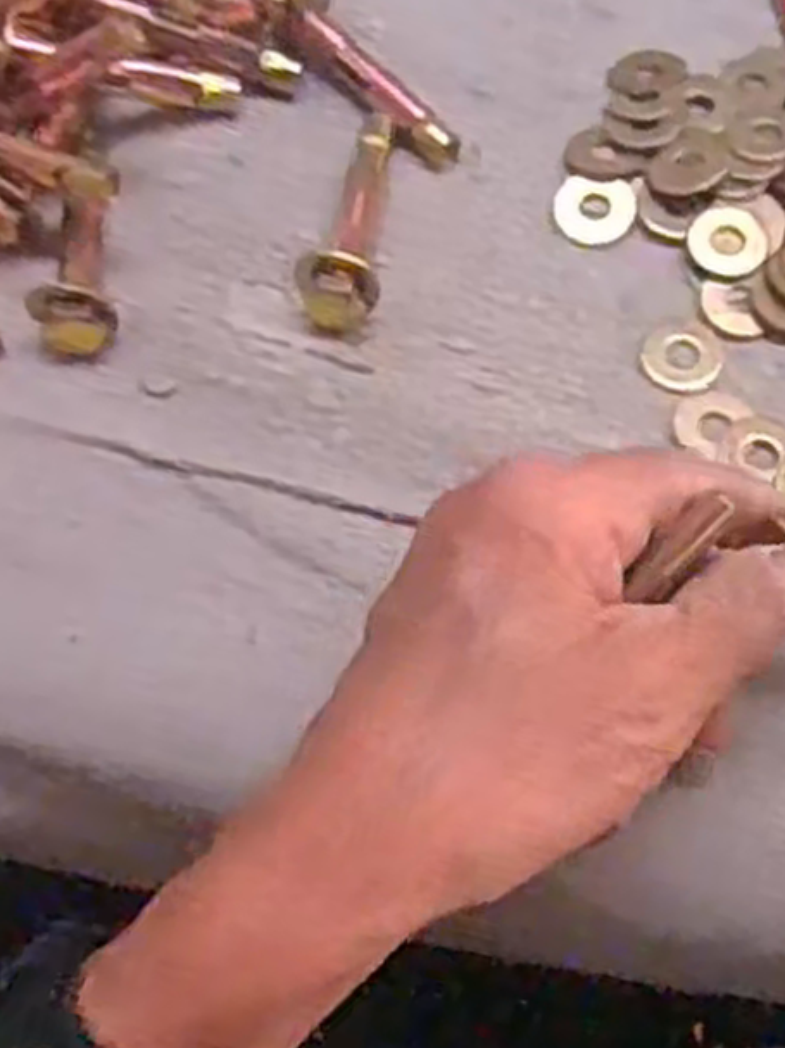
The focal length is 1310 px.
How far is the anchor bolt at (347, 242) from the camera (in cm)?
33.1
